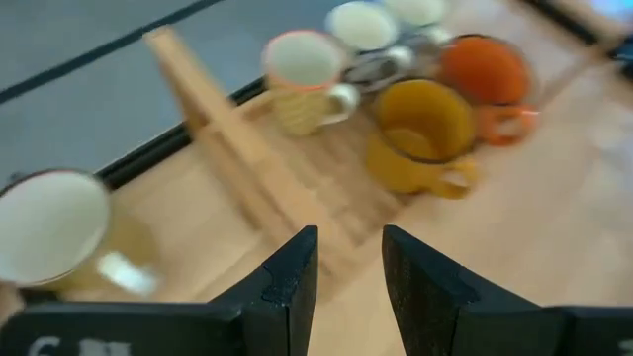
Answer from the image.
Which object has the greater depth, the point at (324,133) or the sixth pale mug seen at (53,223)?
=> I think the point at (324,133).
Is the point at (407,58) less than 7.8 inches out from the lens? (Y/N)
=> N
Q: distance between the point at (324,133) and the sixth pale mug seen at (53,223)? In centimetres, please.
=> ~30.4 centimetres
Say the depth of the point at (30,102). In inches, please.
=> The depth is 49.7 inches.
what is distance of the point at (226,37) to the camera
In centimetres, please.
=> Maybe 152.8 centimetres.
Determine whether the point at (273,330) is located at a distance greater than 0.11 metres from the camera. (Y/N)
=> N
